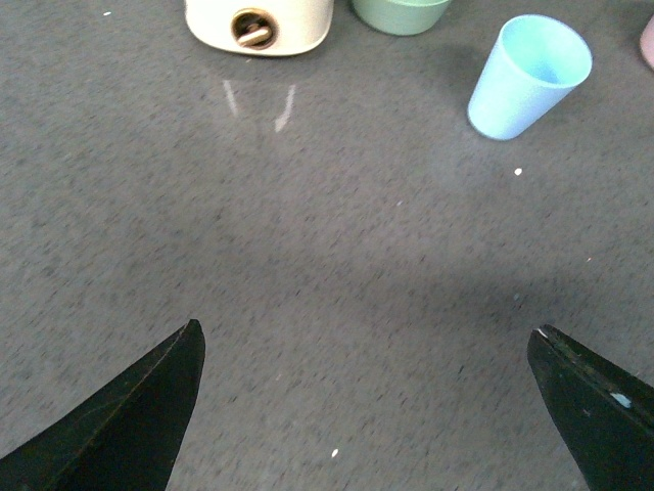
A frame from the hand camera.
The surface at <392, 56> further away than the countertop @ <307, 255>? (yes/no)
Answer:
Yes.
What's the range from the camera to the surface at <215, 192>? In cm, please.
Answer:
31.9 centimeters.
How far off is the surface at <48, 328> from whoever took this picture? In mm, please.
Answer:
266 millimeters.
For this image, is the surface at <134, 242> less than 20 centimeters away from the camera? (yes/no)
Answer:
No.
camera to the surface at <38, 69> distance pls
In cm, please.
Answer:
34.3 centimeters.
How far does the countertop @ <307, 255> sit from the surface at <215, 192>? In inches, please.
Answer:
3.5 inches.
